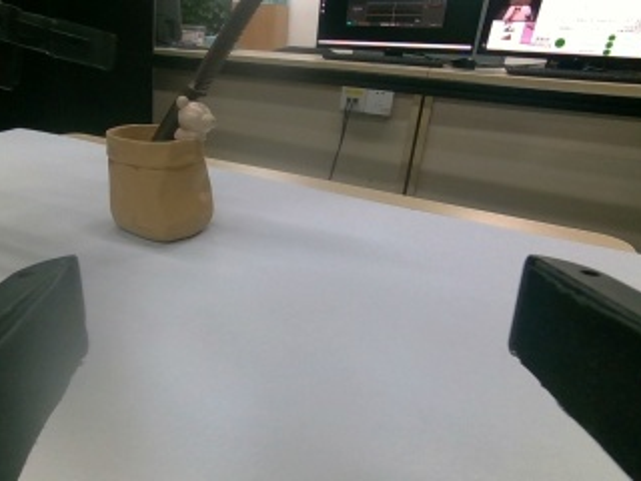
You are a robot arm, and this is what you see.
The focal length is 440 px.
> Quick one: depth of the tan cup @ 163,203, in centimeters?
32.5
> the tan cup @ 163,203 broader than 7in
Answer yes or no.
No
